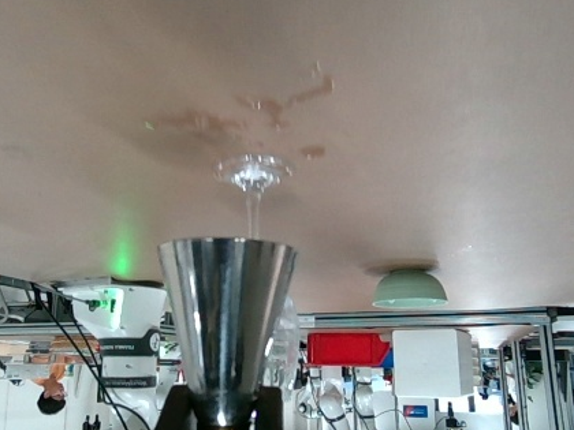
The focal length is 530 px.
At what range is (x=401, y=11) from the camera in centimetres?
26.7

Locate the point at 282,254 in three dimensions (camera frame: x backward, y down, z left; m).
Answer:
(-0.145, 0.011, 0.001)

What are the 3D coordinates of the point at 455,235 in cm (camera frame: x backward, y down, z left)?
(-71.3, 2.8, -22.3)

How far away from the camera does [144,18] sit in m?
0.266

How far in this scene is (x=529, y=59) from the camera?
0.311 metres

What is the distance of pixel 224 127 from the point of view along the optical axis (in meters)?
0.388

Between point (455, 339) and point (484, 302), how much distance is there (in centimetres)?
92.7

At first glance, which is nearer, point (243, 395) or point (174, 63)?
point (243, 395)

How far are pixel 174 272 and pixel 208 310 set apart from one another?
1.4cm

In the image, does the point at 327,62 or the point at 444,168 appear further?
the point at 444,168

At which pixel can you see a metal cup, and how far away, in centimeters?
[226, 318], 13.8 centimeters

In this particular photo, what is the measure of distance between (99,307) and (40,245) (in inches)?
13.89

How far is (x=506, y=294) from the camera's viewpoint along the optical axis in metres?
1.283

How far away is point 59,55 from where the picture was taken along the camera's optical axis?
0.965 ft

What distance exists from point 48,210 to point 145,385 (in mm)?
574

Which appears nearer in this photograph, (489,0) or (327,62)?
(489,0)

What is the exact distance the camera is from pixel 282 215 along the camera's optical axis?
608 millimetres

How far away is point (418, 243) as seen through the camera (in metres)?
0.756
